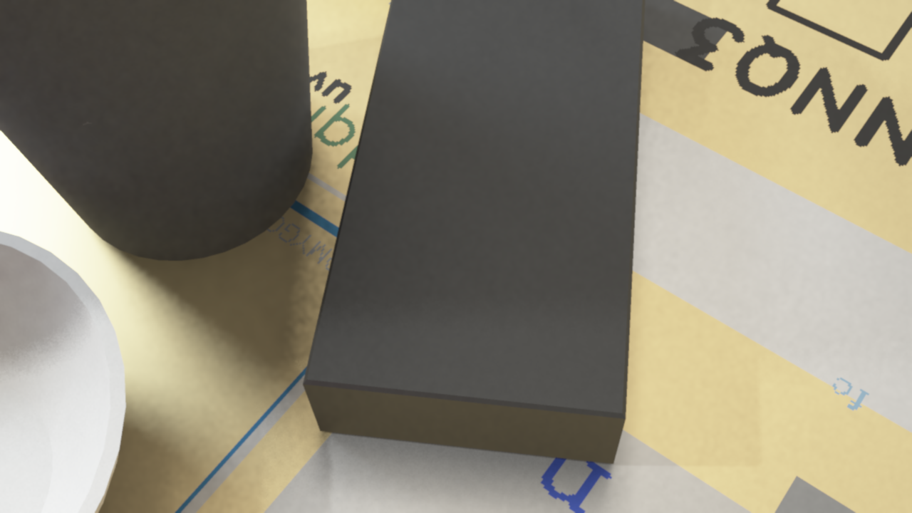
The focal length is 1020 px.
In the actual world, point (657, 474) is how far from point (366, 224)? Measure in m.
0.084 metres
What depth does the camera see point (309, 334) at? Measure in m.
0.244 metres
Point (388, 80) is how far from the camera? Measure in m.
0.251 metres
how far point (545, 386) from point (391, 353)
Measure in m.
0.032 metres
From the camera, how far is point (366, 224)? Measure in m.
0.228 metres
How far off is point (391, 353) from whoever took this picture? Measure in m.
0.211 metres
